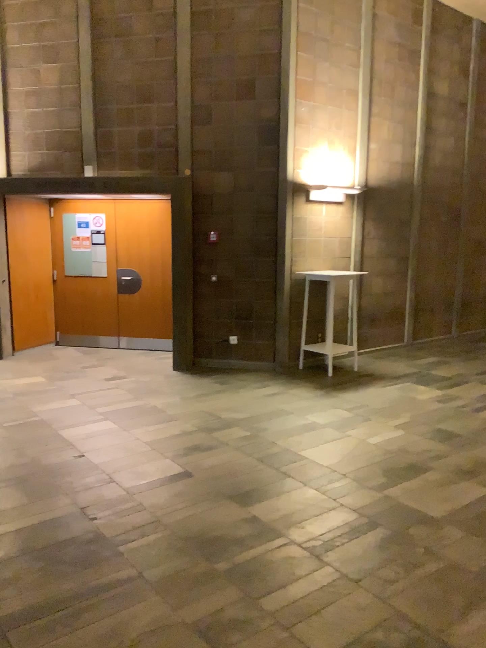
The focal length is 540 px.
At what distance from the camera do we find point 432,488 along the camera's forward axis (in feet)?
10.9

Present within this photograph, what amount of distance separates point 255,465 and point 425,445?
133 centimetres

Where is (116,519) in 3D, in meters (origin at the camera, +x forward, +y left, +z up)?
(2.92, 0.68, -1.10)

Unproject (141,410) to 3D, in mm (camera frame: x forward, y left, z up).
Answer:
(4773, 892, -829)

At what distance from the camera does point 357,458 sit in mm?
3781

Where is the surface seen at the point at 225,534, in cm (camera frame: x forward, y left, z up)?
(279, 9, -113)

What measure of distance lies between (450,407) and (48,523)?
3554 millimetres

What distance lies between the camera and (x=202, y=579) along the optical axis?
2414 mm

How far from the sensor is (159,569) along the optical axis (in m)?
2.48

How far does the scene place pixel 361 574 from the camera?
2.47m

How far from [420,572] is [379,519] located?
0.48 meters

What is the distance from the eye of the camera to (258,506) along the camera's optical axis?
3.09m

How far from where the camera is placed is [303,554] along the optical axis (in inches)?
103

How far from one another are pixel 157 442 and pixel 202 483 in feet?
2.52

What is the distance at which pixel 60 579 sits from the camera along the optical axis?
2398 millimetres

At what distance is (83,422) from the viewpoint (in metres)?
4.44
